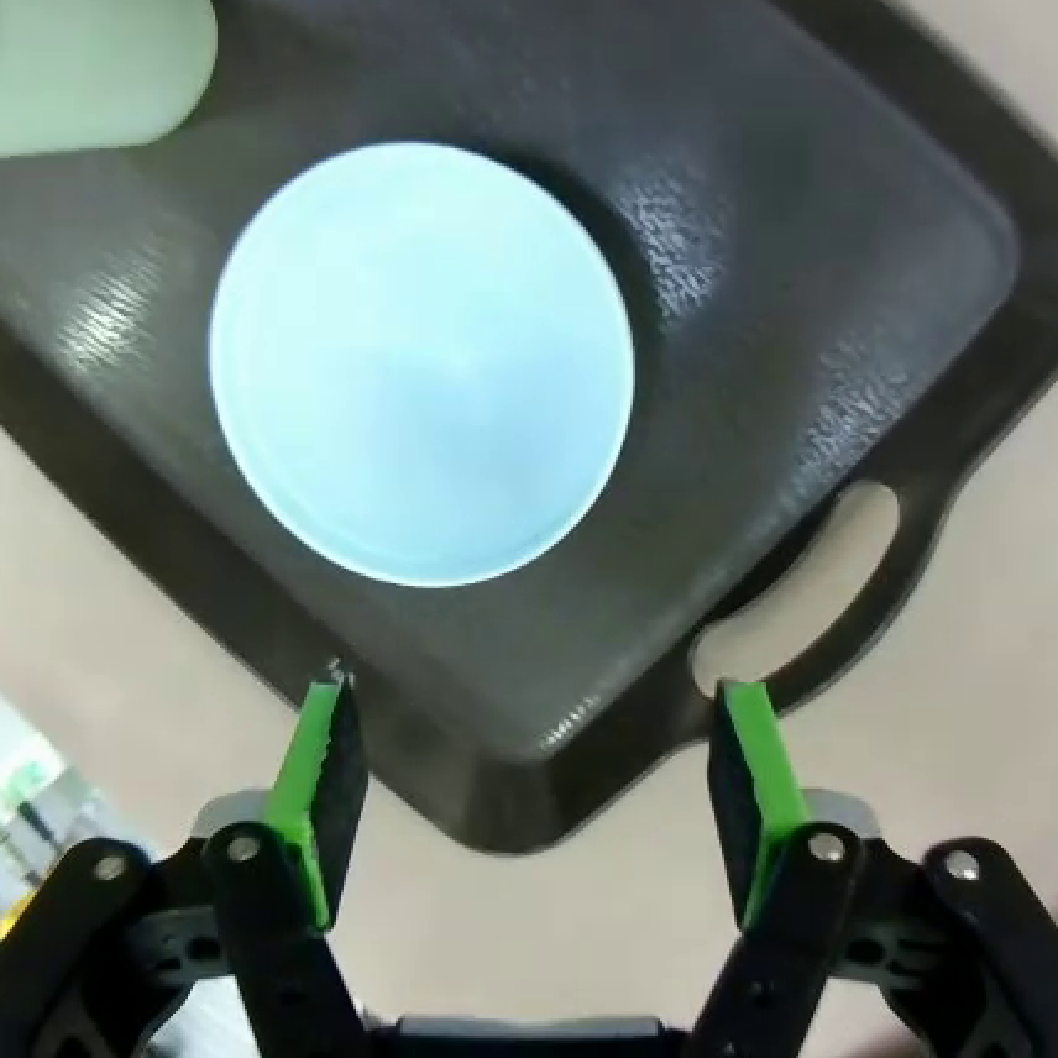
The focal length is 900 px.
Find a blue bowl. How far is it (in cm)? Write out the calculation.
Position in the image: (421, 362)
Edge pixels: (421, 144), (421, 587)
Apparent span = 587 - 144 = 443 px
Real span ~ 11.4 cm
Depth = focal length * real span / apparent span = 900 * 11.4 / 443 = 23.2 cm
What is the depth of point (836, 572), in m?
0.27
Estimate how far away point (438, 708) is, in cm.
31.6
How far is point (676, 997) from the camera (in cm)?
33.4
